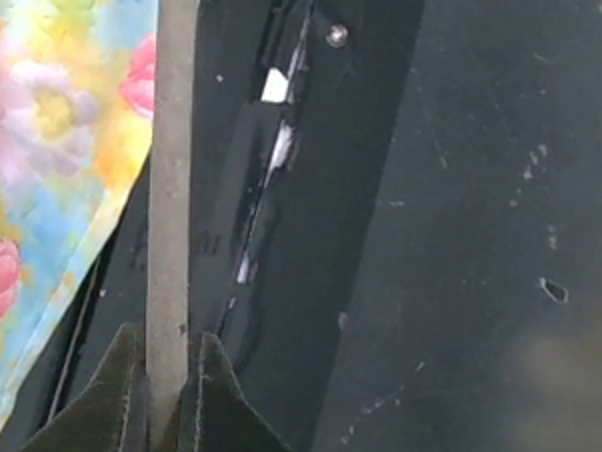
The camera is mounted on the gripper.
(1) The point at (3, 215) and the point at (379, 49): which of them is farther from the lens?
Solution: The point at (379, 49).
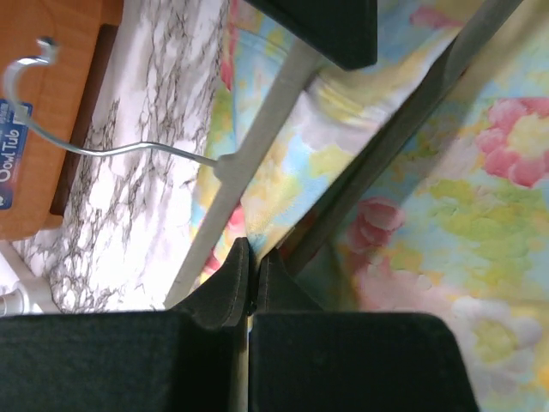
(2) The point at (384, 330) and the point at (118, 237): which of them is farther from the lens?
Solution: The point at (118, 237).
